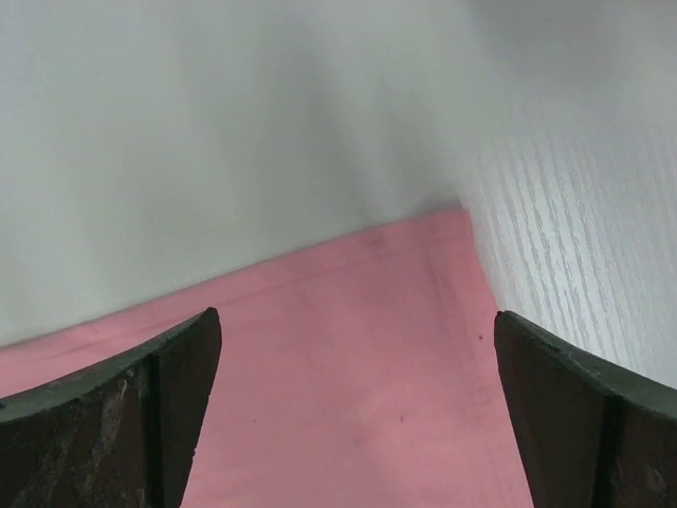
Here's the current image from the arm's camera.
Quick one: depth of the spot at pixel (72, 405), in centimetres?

7.8 cm

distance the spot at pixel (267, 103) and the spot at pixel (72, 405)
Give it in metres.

0.160 m

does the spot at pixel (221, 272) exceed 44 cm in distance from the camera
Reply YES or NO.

NO

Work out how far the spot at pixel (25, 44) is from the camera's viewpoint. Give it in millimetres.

224 mm

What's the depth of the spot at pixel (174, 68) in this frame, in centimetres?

21.3 cm

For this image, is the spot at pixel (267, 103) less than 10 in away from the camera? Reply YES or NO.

YES

